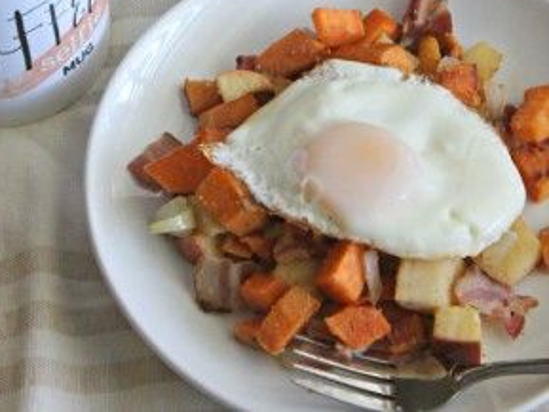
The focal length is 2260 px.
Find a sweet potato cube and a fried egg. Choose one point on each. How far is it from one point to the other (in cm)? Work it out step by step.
Sweet potato cube: at (285, 319), depth ≈ 83.0 cm
Fried egg: at (377, 162), depth ≈ 85.8 cm
Offset across the image ≈ 6.5 cm
Depth offset = 85.8 - 83.0 = 2.8 cm
Straight-line distance = √(offset across the image² + depth offset²) = √(6.5² + 2.8²) = 7.1 cm
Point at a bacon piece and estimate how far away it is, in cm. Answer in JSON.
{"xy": [494, 300], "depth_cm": 84.4}
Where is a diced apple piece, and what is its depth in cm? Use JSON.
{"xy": [511, 255], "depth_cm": 85.4}
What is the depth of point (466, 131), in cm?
87.7
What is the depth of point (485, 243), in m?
0.848
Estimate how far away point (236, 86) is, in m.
0.909
